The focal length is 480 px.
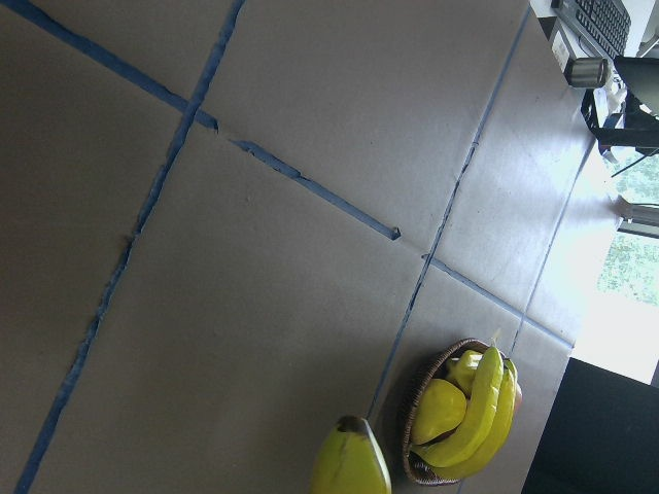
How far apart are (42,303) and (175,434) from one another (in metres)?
0.173

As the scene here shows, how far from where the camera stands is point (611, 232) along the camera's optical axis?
4.085 feet

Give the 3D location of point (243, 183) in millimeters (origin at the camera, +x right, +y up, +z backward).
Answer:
(-75, 57, -415)

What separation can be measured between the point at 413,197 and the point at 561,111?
44.0cm

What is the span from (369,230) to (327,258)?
6.9cm

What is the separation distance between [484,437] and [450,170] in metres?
0.365

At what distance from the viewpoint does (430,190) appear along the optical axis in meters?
0.619

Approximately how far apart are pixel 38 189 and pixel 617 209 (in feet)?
4.319

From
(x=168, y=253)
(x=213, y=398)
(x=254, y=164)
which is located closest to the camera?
(x=168, y=253)

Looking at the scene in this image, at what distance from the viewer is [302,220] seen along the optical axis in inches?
18.64

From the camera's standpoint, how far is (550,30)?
824 mm

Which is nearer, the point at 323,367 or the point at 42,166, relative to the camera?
the point at 42,166

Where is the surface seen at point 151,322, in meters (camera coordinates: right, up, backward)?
(-0.143, -0.058, -0.384)

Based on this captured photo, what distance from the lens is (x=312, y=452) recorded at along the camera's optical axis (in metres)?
0.568

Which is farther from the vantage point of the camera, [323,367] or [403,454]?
[403,454]

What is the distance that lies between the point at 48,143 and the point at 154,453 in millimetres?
269

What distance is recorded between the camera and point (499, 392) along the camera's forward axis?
2.221 feet

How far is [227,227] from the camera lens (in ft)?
1.357

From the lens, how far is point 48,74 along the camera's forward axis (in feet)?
0.973

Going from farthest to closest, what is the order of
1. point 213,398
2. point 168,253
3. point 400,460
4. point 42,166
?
point 400,460, point 213,398, point 168,253, point 42,166

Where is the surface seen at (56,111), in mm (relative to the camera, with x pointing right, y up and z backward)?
(-174, 88, -304)

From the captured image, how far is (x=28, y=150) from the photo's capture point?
0.298 metres

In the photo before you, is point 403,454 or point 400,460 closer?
point 403,454
